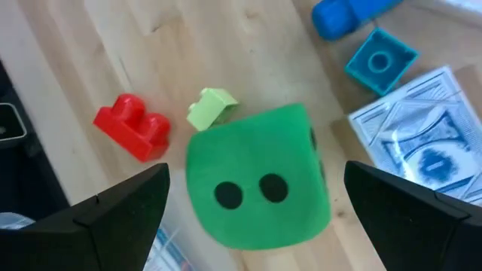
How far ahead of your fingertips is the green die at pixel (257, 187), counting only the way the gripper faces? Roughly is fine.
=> Approx. 2 centimeters
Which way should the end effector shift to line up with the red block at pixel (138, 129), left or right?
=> Left
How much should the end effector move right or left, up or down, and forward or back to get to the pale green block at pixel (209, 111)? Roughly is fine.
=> 3 centimeters to the left, 1 centimeter up, 9 centimeters forward
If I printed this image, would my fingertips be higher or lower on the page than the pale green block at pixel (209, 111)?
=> Lower
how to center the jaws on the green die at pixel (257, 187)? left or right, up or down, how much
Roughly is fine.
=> 0 centimeters to the left, 2 centimeters down
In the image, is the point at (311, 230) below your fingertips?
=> Yes
